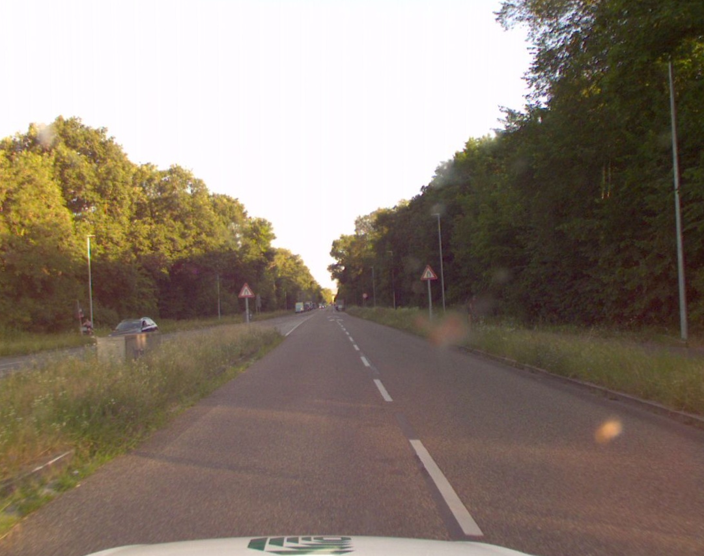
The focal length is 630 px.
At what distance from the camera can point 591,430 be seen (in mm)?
7776

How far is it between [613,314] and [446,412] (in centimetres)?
1614

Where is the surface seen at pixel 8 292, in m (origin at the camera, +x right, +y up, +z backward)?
(-26.86, -1.14, -46.71)

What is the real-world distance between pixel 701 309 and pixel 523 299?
12.5 metres

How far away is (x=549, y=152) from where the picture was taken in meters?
24.9

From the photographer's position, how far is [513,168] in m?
25.2

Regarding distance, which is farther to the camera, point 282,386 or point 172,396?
point 282,386

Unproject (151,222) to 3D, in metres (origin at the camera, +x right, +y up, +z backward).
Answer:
(-22.39, 6.07, -68.00)

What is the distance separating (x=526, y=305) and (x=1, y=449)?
2726 centimetres

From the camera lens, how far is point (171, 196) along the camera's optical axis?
73.3 meters

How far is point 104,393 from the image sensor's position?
707cm

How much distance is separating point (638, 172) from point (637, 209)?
146cm

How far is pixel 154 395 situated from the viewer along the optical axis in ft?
24.0

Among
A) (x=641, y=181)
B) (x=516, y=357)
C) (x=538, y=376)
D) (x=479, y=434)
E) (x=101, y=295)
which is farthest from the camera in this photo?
(x=101, y=295)

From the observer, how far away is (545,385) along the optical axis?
39.6 ft

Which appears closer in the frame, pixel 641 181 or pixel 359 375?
pixel 359 375

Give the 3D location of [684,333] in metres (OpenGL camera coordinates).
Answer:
(8.93, -1.53, -18.12)

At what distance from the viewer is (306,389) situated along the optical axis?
11404mm

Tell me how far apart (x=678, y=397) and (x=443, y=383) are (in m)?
4.52

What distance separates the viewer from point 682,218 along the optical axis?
18227 mm

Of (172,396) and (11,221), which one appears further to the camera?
(11,221)

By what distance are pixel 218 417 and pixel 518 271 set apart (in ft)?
87.1

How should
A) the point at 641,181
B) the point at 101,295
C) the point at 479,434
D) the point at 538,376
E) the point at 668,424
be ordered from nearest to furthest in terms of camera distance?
the point at 479,434 → the point at 668,424 → the point at 538,376 → the point at 641,181 → the point at 101,295
